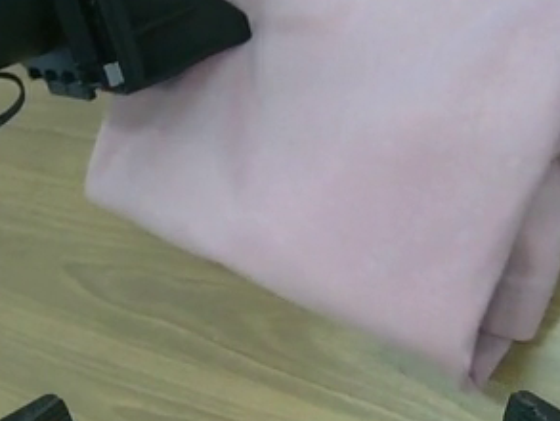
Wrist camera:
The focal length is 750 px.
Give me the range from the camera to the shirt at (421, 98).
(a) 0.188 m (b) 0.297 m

(b) 0.297 m

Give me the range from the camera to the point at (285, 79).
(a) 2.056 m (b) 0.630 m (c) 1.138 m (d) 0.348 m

(d) 0.348 m

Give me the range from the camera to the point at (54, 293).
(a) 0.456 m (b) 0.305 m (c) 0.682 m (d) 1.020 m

(a) 0.456 m

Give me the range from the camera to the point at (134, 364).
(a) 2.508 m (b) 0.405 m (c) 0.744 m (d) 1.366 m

(b) 0.405 m

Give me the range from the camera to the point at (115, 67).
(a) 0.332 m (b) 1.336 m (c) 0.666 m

(a) 0.332 m

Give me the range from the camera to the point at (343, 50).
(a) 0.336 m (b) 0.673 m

(a) 0.336 m

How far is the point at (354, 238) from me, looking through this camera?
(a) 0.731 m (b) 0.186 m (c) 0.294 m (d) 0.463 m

(c) 0.294 m

